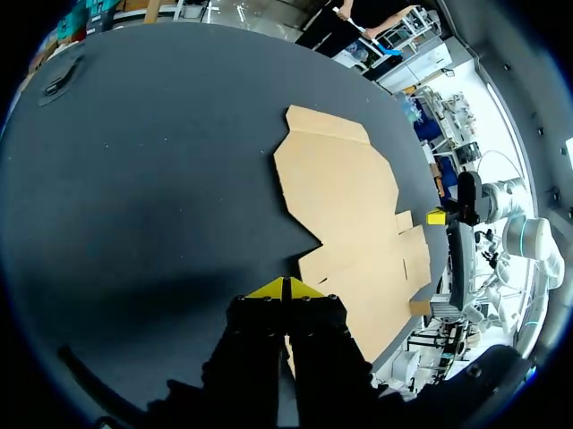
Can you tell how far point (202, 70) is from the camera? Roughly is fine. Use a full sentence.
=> The camera's distance to point (202, 70) comes out to 17 centimeters.
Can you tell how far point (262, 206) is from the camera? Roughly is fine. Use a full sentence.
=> The camera's distance to point (262, 206) comes out to 18 centimeters.
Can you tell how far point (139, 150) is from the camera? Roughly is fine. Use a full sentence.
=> The camera's distance to point (139, 150) comes out to 12 centimeters.
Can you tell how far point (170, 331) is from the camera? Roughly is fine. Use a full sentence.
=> The camera's distance to point (170, 331) comes out to 11 centimeters.
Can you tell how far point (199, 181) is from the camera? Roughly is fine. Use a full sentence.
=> The camera's distance to point (199, 181) comes out to 15 centimeters.
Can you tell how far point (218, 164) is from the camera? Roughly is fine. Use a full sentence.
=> The camera's distance to point (218, 164) comes out to 16 centimeters.
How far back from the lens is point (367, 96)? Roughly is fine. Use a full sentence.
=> The range from the camera to point (367, 96) is 40 centimeters.
